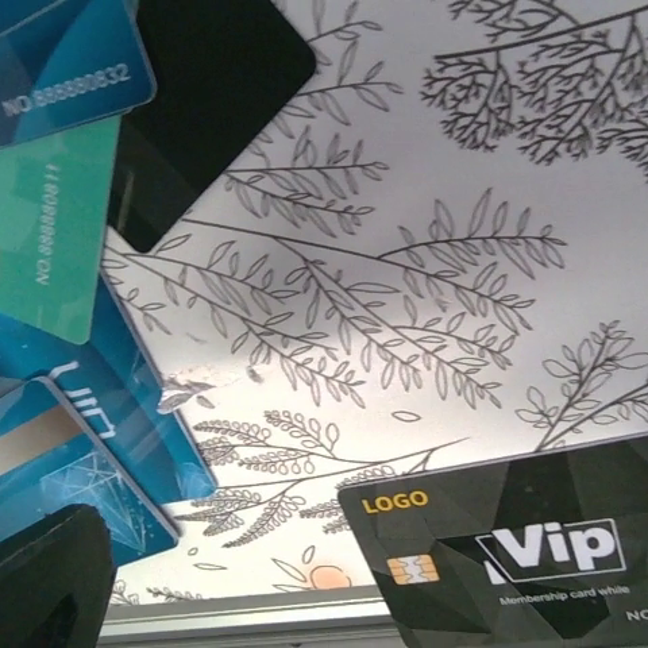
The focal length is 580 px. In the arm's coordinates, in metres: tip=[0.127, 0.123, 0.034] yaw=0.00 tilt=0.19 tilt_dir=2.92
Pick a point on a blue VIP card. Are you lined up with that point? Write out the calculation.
Blue VIP card: pixel (16, 465)
Spot straight below the gripper: (414, 433)
Gap right in the picture ≈ -0.102 m
Gap up in the picture ≈ -0.019 m
Picture right, in the arm's axes = (cos(yaw), sin(yaw)) = (cos(0.00), sin(0.00)) = (1.000, 0.000)
Picture up, in the arm's axes = (-sin(yaw), cos(yaw)) = (0.000, 1.000)
Move = gap right · picture right + gap up · picture up = -0.102 · (1.000, 0.000) + (-0.019) · (0.000, 1.000) = (-0.102, -0.019) m
Target = tip + move = (0.127, 0.123) + (-0.102, -0.019) = (0.025, 0.104) m
Distance to move = √((-0.102)² + (-0.019)²) = 0.104 m
Lined up (within 0.02 m)? 0.104 ≥ 0.02, so no
